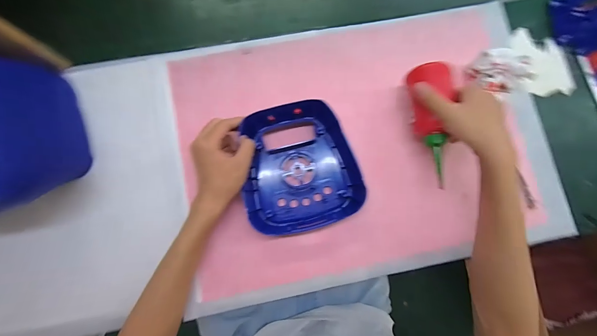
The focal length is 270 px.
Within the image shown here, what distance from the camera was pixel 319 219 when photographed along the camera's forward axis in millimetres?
396

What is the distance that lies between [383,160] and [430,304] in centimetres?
91.4

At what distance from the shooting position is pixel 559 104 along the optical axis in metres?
0.447

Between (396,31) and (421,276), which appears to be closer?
(396,31)

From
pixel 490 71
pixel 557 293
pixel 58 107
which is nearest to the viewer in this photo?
pixel 58 107

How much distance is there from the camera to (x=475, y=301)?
357 mm

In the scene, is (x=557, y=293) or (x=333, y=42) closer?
(x=333, y=42)

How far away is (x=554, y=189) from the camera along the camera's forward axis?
1.402ft

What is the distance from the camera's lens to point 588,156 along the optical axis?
432mm

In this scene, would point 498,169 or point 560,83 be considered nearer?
point 498,169

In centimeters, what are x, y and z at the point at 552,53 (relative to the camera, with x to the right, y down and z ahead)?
(43.3, -19.4, 45.8)

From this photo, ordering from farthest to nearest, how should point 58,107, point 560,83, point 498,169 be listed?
point 560,83 > point 58,107 > point 498,169

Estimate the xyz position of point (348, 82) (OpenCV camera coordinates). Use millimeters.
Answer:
(85, -145, 456)

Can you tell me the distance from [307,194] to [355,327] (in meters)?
0.275

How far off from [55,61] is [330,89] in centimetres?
42.6

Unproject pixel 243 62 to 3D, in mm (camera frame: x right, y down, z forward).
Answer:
(-86, -168, 426)

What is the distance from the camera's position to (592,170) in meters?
0.430

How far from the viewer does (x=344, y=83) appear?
1.496 feet

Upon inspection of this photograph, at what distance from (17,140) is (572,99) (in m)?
0.795

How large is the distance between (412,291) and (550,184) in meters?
0.844

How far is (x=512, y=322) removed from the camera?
0.312m

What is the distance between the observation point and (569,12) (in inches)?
18.53

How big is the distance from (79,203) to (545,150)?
2.406 ft
